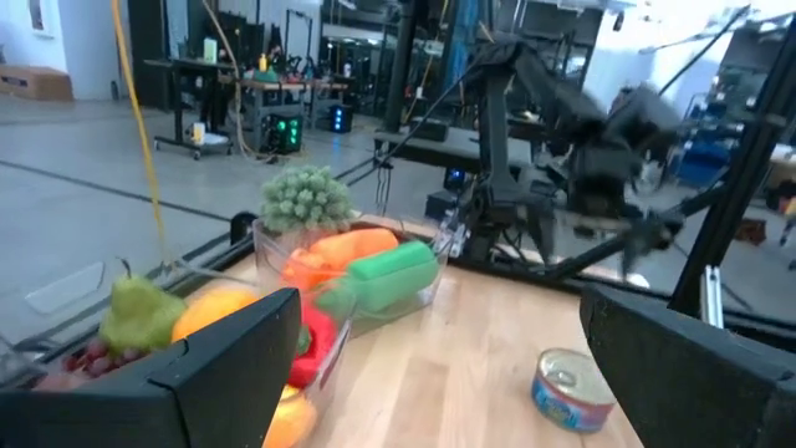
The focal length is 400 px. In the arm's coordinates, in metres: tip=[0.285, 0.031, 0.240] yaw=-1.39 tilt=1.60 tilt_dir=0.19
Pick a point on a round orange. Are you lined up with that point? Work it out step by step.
Round orange: pixel (222, 300)
Spot straight below the gripper: below the image
Offset right in the image ~ -0.132 m
Offset up in the image ~ 0.179 m
Image right, in the arm's axes = (cos(yaw), sin(yaw)) = (cos(-1.39), sin(-1.39)) = (0.180, -0.984)
Image up, in the arm's axes = (-sin(yaw), cos(yaw)) = (0.984, 0.180)
Move = offset right * image right + offset up * image up = -0.132 * (0.180, -0.984) + 0.179 * (0.984, 0.180) = (0.152, 0.162) m
Target = tip + move = (0.285, 0.031) + (0.152, 0.162) = (0.437, 0.193) m
Distance to move = sqrt(0.152**2 + 0.162**2) = 0.222 m
Lined up (within 0.02 m)? 0.222 >= 0.02, so no
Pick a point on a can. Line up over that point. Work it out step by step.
Can: pixel (570, 391)
Spot straight below the gripper: below the image
Offset right in the image ~ 0.195 m
Offset up in the image ~ 0.237 m
Image right, in the arm's axes = (cos(yaw), sin(yaw)) = (cos(-1.39), sin(-1.39)) = (0.180, -0.984)
Image up, in the arm's axes = (-sin(yaw), cos(yaw)) = (0.984, 0.180)
Move = offset right * image right + offset up * image up = 0.195 * (0.180, -0.984) + 0.237 * (0.984, 0.180) = (0.268, -0.149) m
Target = tip + move = (0.285, 0.031) + (0.268, -0.149) = (0.553, -0.118) m
Distance to move = sqrt(0.268**2 + (-0.149)**2) = 0.307 m
Lined up before moving (within 0.02 m)? 0.307 >= 0.02, so no
